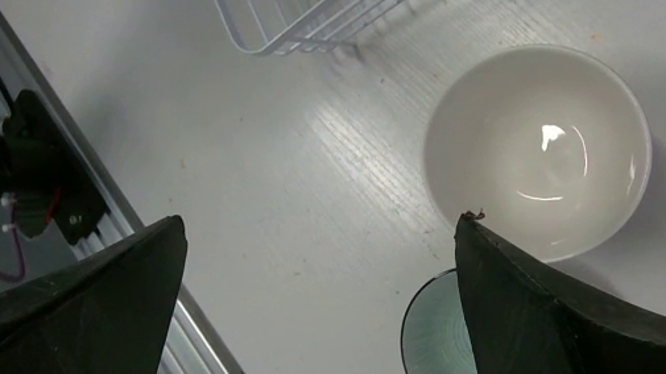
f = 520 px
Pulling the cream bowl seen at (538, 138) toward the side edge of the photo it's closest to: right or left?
right
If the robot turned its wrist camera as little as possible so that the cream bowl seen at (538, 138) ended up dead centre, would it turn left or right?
right
